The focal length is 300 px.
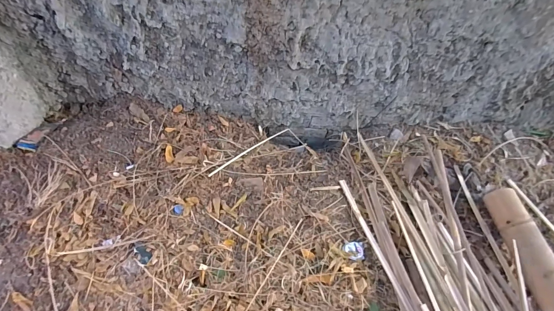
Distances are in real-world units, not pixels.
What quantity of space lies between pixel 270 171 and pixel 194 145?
0.246 meters

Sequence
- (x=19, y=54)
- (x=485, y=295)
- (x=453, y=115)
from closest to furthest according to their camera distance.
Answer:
(x=485, y=295) < (x=19, y=54) < (x=453, y=115)

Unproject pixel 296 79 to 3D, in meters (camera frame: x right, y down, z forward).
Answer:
(0.057, -0.221, 0.882)

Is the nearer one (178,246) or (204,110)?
(178,246)

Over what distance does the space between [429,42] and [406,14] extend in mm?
105

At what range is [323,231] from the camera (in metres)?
0.822

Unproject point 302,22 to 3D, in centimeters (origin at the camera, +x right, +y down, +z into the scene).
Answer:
(6.2, -32.9, 74.8)

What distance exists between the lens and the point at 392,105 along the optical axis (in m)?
0.956

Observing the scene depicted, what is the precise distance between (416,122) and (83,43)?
1.020m

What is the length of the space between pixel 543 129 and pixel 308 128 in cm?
81.0

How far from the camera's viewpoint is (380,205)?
2.864 ft

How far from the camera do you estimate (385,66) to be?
837 mm

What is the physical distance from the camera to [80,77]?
885 mm

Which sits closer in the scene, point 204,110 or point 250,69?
point 250,69

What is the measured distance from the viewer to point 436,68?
0.855 metres

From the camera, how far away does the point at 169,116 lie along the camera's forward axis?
0.948m

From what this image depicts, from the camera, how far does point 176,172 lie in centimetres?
85.7

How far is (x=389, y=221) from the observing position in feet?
2.793

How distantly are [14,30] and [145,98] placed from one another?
1.102ft

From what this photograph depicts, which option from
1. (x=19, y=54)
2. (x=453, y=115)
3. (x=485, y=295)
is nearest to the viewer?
(x=485, y=295)

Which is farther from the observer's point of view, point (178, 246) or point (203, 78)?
point (203, 78)

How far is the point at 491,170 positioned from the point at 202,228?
87.7 centimetres

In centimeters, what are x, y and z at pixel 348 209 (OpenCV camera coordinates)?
(20.4, 15.2, 86.0)
